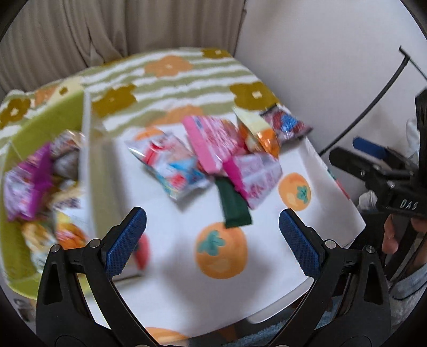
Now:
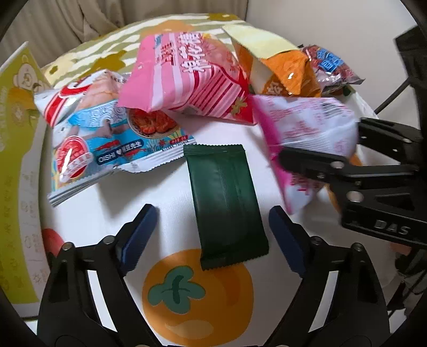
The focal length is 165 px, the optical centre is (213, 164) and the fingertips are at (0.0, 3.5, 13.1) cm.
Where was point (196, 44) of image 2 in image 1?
[221, 128]
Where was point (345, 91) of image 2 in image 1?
[300, 137]
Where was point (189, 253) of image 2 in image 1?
[217, 223]
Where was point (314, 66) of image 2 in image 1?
[278, 128]
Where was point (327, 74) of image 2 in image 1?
[284, 134]
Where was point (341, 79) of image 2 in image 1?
[293, 135]
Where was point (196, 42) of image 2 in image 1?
[221, 127]
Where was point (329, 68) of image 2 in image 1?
[286, 129]
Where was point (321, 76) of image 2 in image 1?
[281, 136]
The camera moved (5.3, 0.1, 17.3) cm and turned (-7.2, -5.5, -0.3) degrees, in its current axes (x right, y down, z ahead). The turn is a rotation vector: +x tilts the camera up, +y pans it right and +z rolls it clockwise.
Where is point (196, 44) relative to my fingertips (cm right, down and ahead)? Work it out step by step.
Same point in image 1: (221, 128)
Lens distortion: too large to triangulate
Estimated depth: about 11.7 cm
Right of the camera: about -1.5 cm
Down from the camera: about -10.6 cm
Offset = (right, down, depth) - fingertips = (-1.5, -10.6, 11.7) - (0.0, 3.5, 13.1) = (-1.5, -14.1, -1.4) cm
Is that point where the fingertips would close? no
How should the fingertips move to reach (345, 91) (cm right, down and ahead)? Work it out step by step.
Same point in image 1: (300, 137)
Lens distortion: too large to triangulate
Estimated depth: about 16.2 cm
Right of the camera: about 19.1 cm
Down from the camera: about -10.5 cm
Offset = (right, down, depth) - fingertips = (19.1, -10.5, 16.2) - (0.0, 3.5, 13.1) = (19.1, -14.0, 3.1) cm
Is that point where the fingertips would close? no
